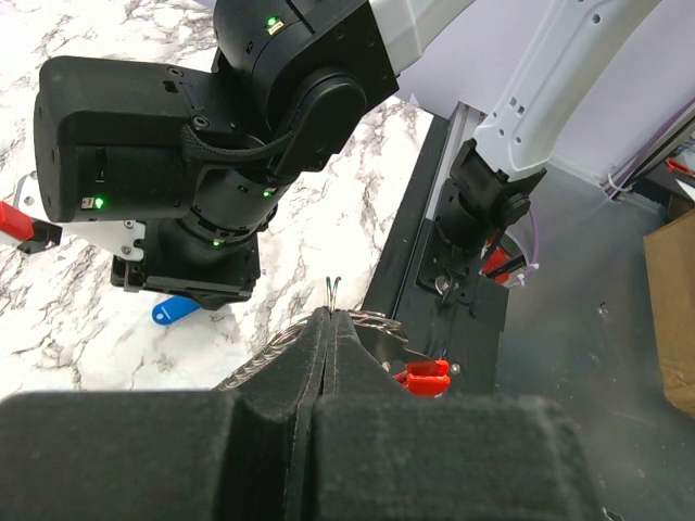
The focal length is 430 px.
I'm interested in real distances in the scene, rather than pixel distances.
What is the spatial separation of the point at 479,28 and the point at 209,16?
1.383 ft

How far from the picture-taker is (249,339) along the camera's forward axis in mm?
395

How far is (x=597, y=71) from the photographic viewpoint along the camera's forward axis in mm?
329

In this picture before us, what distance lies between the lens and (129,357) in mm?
356

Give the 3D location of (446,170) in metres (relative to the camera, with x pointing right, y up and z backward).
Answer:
(0.142, 0.140, -0.628)

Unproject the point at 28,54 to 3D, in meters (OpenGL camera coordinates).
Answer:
(-0.392, 0.257, -0.513)

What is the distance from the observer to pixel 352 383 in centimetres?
8.3

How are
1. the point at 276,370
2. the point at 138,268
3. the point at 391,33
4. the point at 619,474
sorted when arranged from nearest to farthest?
1. the point at 276,370
2. the point at 391,33
3. the point at 138,268
4. the point at 619,474

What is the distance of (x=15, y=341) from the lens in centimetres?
33.7

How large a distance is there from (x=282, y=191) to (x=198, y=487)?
226mm

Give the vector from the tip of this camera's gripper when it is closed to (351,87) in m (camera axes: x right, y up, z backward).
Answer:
(0.007, 0.096, -0.035)

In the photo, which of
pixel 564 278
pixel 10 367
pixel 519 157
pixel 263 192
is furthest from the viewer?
pixel 564 278

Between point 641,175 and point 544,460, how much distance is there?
0.812m

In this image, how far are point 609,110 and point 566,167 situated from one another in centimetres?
10.8

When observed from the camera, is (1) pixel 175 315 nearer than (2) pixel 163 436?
No

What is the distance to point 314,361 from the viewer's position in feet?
0.314

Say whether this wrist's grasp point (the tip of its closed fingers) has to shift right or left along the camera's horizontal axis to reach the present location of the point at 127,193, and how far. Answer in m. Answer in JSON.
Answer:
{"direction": "left", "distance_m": 0.095}

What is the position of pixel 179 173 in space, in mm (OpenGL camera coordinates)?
(-81, 44, -202)

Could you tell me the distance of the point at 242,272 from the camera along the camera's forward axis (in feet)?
1.059

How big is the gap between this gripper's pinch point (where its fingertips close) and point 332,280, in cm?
31.1

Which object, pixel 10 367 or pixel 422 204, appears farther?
pixel 422 204

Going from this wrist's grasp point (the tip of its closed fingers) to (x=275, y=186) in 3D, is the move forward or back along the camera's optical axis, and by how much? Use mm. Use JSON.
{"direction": "forward", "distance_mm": 85}

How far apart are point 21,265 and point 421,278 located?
15.39 inches

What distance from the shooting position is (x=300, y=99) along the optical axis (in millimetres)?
186

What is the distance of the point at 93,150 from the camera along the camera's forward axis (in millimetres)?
175

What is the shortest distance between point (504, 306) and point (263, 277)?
0.284 meters

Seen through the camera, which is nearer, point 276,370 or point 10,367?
point 276,370
